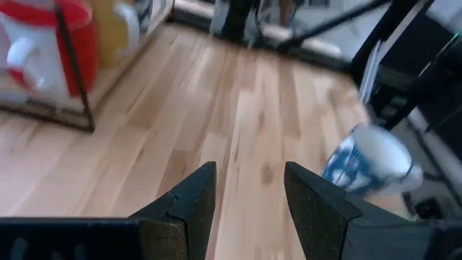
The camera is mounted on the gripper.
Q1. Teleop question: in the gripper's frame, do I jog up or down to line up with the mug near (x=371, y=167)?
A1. Go down.

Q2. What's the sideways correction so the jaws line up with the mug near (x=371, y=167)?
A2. It comes to 16.2cm to the right.

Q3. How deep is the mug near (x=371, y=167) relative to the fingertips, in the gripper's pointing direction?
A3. About 16.1cm.

